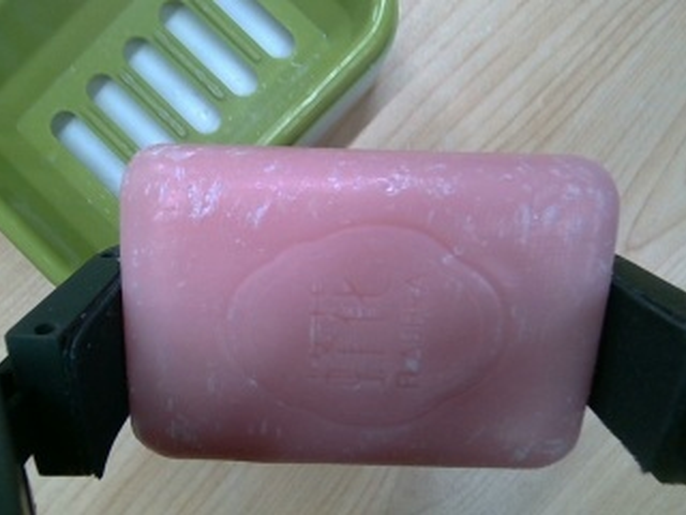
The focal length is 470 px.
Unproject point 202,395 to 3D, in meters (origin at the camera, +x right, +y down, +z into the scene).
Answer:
(-0.022, 0.022, 0.072)

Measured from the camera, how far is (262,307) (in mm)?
69

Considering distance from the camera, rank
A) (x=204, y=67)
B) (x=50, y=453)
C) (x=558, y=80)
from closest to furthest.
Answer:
(x=50, y=453) → (x=204, y=67) → (x=558, y=80)

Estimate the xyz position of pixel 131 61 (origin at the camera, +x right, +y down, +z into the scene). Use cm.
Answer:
(-6.9, -6.4, 14.6)

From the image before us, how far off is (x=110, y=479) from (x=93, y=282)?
119 millimetres

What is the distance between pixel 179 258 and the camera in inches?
2.65

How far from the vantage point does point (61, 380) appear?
0.061 meters

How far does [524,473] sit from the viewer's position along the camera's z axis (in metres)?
0.168

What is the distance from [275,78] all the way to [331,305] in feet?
0.339

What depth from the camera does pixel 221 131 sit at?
14.5cm

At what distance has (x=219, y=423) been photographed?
73 mm

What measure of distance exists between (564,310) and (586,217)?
0.046ft

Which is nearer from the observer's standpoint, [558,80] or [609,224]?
[609,224]

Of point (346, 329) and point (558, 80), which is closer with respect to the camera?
point (346, 329)

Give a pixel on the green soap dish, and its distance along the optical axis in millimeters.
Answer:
(28, 82), 138 millimeters

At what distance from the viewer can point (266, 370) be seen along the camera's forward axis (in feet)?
0.235

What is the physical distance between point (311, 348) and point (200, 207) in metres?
0.027

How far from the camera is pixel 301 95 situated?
0.129 m
